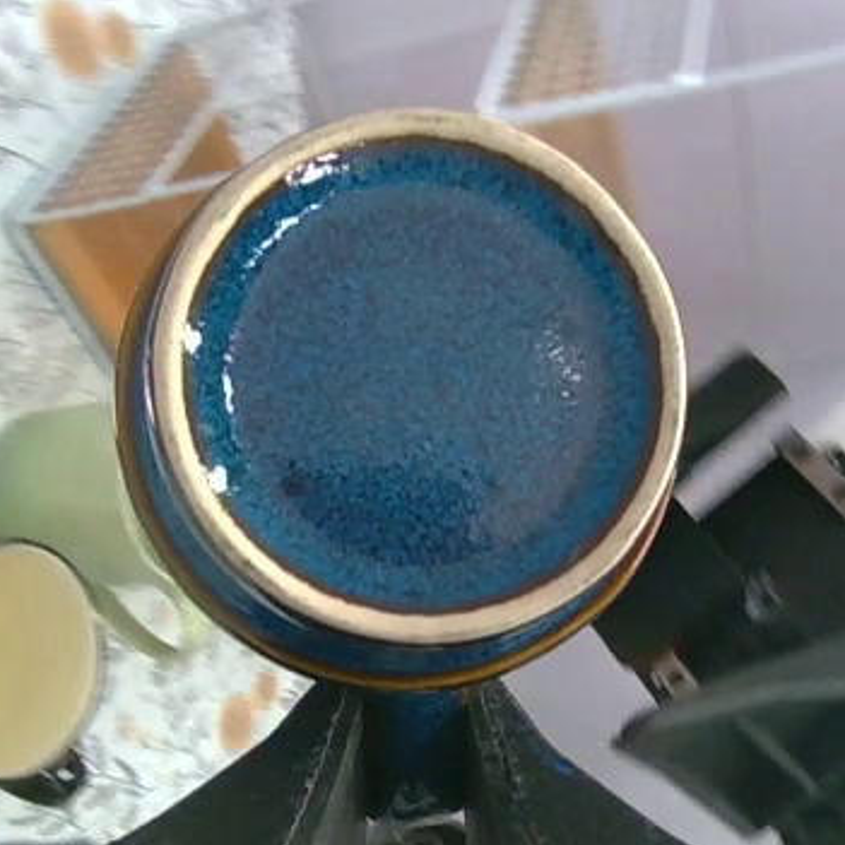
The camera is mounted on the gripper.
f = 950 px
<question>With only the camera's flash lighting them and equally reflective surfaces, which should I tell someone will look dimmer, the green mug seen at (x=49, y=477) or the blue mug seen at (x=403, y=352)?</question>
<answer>the green mug</answer>
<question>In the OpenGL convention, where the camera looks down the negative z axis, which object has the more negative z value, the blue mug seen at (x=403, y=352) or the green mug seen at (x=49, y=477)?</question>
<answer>the green mug</answer>
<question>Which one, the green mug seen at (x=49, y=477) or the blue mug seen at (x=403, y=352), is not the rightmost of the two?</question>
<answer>the green mug</answer>
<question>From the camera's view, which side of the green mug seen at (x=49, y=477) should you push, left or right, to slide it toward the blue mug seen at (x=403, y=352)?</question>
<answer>left</answer>
